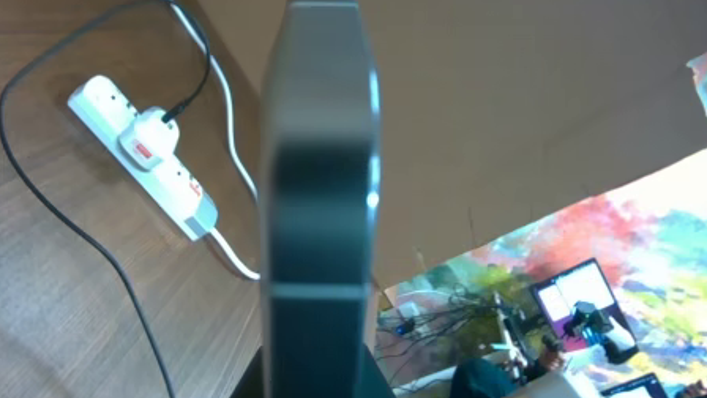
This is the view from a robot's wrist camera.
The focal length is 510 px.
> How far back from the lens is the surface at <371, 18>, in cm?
roughly 83.9cm
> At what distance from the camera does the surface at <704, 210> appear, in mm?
roughly 2360mm
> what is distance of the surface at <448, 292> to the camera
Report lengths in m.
roughly 2.549m
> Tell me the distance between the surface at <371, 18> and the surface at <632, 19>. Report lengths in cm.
roughly 40.4cm
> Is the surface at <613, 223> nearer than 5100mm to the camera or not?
yes
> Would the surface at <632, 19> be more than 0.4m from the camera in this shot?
yes
